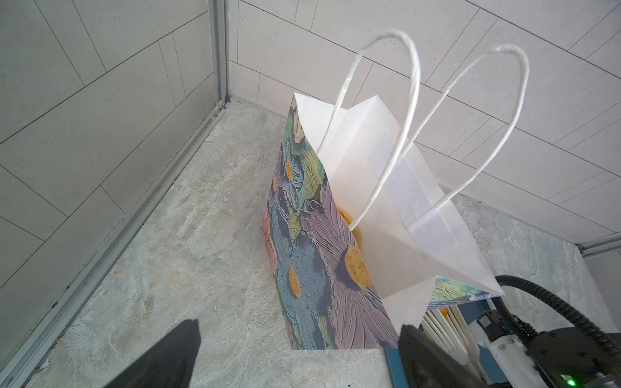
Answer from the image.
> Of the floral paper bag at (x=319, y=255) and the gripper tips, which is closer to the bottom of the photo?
The gripper tips are nearer the bottom of the photo than the floral paper bag at (x=319, y=255).
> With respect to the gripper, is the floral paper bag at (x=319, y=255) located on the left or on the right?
I'd say right.
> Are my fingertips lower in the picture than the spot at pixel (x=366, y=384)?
No.
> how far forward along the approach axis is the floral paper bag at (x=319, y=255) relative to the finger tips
3.8in more.
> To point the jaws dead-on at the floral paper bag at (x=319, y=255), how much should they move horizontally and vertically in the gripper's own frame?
The gripper should go 0.8in to the right and 1.6in down.
